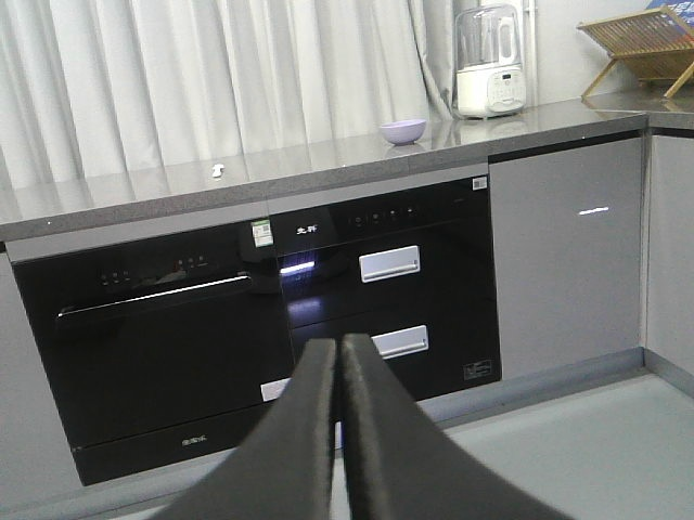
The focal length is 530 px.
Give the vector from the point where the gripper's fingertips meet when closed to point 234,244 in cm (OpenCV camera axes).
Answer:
(-25.0, -1.6, 120.7)

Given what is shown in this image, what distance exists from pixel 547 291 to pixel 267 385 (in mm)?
835

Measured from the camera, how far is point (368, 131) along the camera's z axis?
77.22 inches

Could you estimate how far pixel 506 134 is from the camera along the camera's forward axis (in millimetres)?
1427

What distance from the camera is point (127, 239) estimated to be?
1.268 m

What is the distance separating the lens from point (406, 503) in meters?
0.061

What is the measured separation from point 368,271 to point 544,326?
22.83 inches

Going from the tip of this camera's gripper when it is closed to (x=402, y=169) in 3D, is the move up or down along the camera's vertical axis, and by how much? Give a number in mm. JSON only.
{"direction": "up", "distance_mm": 204}

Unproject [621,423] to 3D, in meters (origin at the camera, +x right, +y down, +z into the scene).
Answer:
(0.797, 0.515, 1.519)

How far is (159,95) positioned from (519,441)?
1530mm

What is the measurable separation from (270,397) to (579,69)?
1.662 meters

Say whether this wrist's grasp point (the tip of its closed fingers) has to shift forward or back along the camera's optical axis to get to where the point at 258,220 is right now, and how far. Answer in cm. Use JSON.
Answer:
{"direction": "forward", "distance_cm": 120.5}

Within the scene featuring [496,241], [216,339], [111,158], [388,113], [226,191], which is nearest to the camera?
[226,191]

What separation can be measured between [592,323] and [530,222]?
1.320ft

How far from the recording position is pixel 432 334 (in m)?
1.520

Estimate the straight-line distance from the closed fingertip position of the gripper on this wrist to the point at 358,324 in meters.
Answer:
1.358

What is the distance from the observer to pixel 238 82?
5.956 feet

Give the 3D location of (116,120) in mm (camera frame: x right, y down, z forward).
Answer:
(-727, -391, 1793)

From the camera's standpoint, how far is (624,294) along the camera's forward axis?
1.620 meters

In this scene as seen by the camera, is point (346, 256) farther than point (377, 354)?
Yes

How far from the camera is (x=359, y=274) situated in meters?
1.424

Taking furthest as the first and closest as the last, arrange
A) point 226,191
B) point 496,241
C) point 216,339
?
point 496,241, point 216,339, point 226,191

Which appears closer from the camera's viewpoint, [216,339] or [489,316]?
[216,339]

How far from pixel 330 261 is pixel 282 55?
828 millimetres

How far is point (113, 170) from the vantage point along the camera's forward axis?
1824 millimetres

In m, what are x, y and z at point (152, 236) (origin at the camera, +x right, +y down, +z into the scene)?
(-0.435, -0.004, 1.279)
